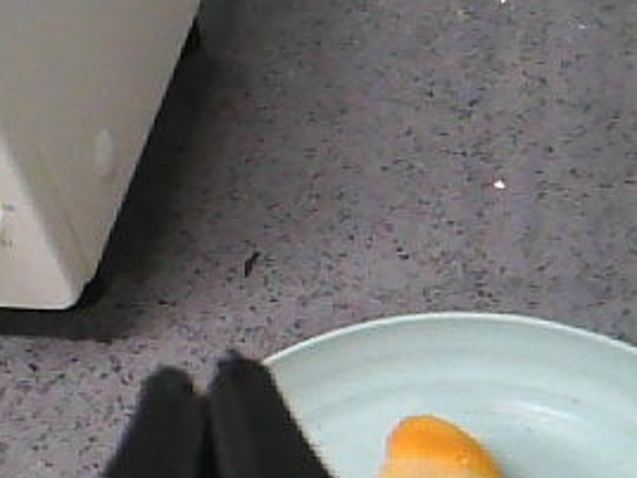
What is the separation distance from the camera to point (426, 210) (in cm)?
41.8

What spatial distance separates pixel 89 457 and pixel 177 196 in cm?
11.5

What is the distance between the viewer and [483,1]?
497mm

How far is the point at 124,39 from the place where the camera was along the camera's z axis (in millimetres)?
399

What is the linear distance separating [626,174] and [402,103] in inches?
3.62

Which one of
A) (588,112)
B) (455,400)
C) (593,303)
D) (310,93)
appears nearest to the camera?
(455,400)

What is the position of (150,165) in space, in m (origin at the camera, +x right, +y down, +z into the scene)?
(-0.067, -0.029, 0.462)

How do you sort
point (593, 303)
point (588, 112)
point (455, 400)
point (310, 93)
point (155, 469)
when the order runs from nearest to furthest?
point (155, 469) → point (455, 400) → point (593, 303) → point (588, 112) → point (310, 93)

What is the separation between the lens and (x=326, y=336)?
0.36 metres

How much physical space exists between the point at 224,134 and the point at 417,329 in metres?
0.15

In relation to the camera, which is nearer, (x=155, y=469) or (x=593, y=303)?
(x=155, y=469)

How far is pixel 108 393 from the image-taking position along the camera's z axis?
0.39 metres

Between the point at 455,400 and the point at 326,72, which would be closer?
the point at 455,400

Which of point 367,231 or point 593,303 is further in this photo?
point 367,231

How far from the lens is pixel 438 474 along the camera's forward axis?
12.34 inches

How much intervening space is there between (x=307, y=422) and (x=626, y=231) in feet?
0.41

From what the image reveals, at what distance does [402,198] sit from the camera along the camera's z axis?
42.5 centimetres

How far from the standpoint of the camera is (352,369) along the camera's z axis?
1.172 ft

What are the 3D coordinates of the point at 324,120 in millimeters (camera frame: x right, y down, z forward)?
(2, -47, 462)

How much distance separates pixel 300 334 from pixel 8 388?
102 mm

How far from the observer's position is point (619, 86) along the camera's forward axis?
44.6 centimetres

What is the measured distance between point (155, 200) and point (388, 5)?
141mm

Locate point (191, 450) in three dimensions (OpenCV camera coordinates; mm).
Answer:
(-10, 17, 95)
